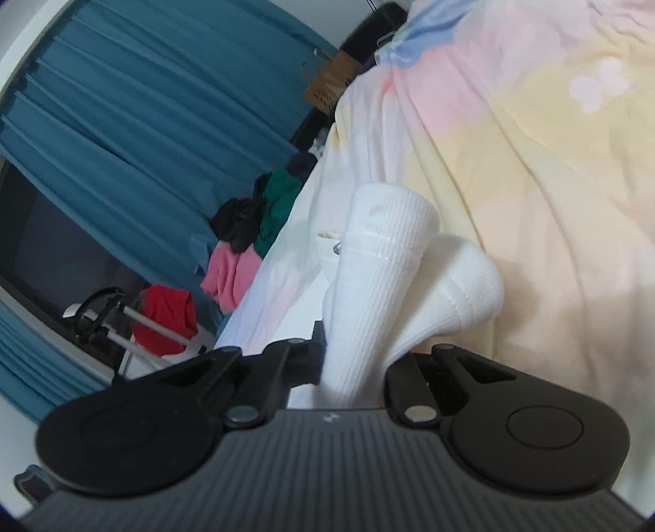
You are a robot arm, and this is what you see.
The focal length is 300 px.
nearer the camera? the spot at pixel (193, 39) or the spot at pixel (412, 173) spot at pixel (412, 173)
From the camera, how far is the spot at pixel (575, 240) (cm)? 12.7
Estimate the distance from the camera to the spot at pixel (195, 98). I need it in cm. 123.6
What depth does the camera see the spot at pixel (177, 213) at (cm)? 133.1
